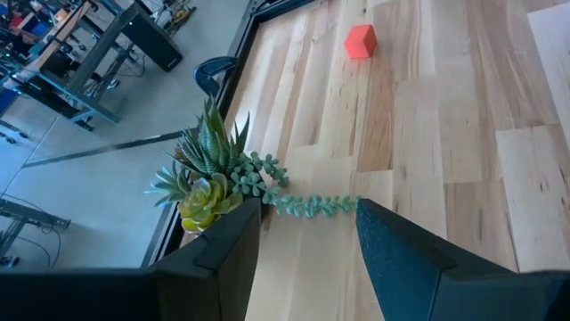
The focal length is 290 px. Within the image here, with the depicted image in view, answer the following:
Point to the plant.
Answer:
(216, 177)

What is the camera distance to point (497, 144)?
0.823ft

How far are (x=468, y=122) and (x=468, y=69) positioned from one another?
0.227 feet

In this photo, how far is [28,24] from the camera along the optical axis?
3.199 metres

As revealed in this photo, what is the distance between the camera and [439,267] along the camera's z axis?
0.060 m

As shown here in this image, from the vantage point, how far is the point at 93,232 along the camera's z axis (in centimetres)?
231.7

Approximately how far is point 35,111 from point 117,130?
2.146 meters

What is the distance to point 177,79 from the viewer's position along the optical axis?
10.199 ft

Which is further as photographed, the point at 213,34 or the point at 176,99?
the point at 213,34

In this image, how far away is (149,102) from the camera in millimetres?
3185

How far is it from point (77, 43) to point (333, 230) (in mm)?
4306

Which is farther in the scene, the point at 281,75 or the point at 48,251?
the point at 48,251

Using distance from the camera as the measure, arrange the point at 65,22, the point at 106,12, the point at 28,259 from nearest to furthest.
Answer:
the point at 28,259, the point at 65,22, the point at 106,12

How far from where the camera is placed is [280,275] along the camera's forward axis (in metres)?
0.292

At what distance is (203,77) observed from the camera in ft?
1.811

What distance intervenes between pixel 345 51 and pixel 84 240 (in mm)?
2699

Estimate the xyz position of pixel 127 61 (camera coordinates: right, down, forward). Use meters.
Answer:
(-2.066, -1.324, 3.720)

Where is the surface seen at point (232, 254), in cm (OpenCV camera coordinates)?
(-1.3, 2.1, 6.8)
